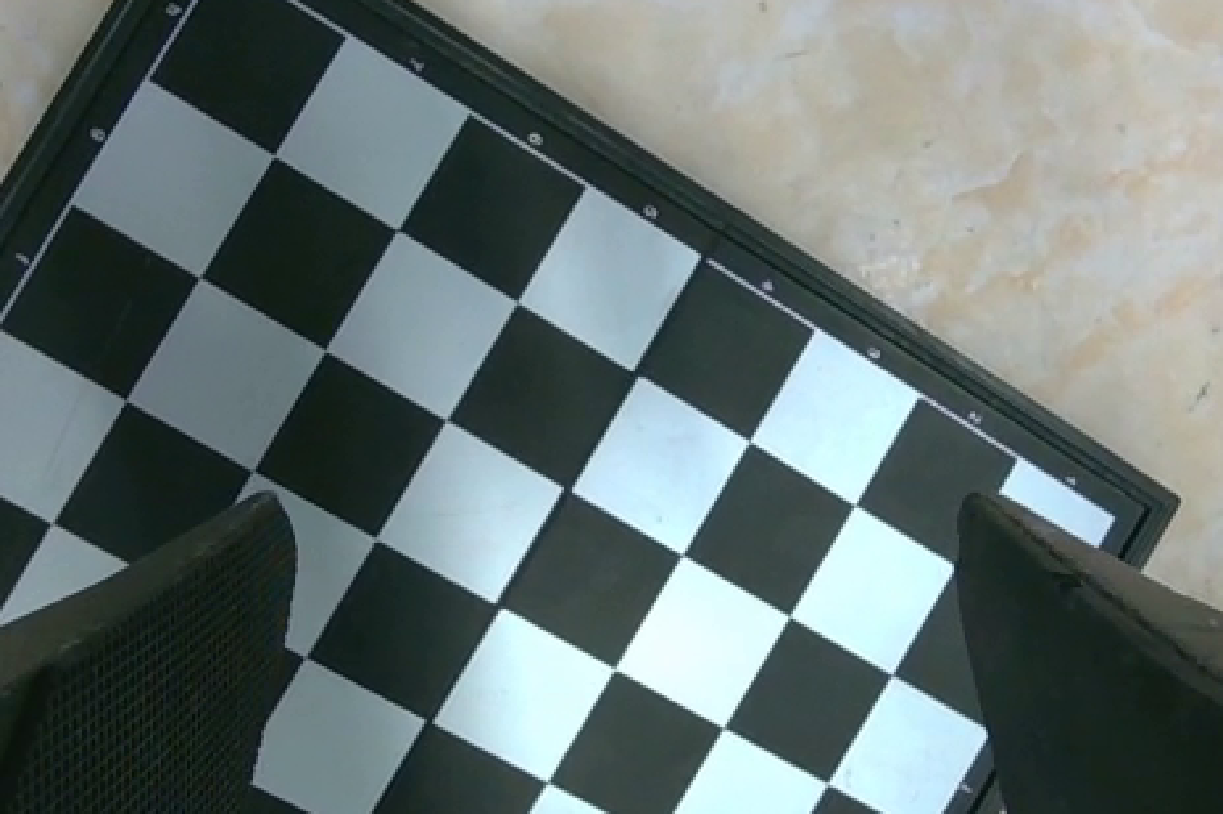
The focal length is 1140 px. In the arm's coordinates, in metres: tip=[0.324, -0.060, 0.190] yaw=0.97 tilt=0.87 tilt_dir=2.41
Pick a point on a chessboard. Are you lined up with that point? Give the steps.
Chessboard: at (338, 285)
Where the gripper would land, going straight down: (537, 443)
Error right in the picture ≈ -0.051 m
Error up in the picture ≈ 0.040 m
Picture right, in the arm's axes = (cos(yaw), sin(yaw)) = (cos(0.97), sin(0.97)) = (0.565, 0.825)
Picture up, in the arm's axes = (-sin(yaw), cos(yaw)) = (-0.825, 0.565)
Move = error right × picture right + error up × picture up = -0.051 × (0.565, 0.825) + 0.040 × (-0.825, 0.565) = (-0.062, -0.019) m
Goal = tip + move = (0.324, -0.060) + (-0.062, -0.019) = (0.262, -0.079) m
Length of the move = √((-0.062)² + (-0.019)²) = 0.065 m
Lined up (within 0.02 m)? 0.065 ≥ 0.02, so no
